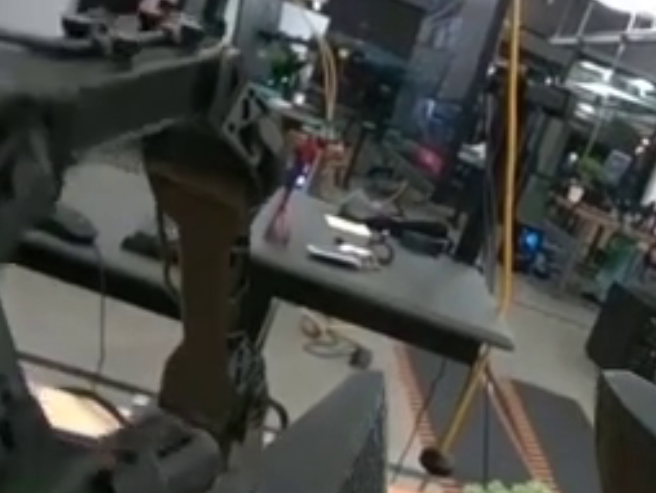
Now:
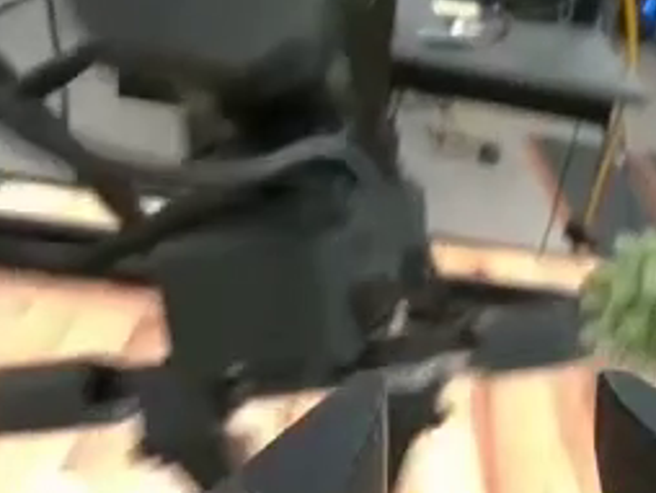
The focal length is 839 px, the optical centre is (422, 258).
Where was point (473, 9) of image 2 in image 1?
[363, 231]
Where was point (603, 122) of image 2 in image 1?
[469, 360]
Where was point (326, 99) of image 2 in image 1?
moved
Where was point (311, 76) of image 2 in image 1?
moved
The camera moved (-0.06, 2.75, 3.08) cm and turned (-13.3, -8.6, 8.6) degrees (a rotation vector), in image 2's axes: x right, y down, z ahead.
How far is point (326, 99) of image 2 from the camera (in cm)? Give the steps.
In image 1: it moved, so can't triangulate
Estimated depth ≈ 22.9 cm
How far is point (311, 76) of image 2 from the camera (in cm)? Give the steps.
In image 1: it moved, so can't triangulate
Estimated depth ≈ 21.2 cm
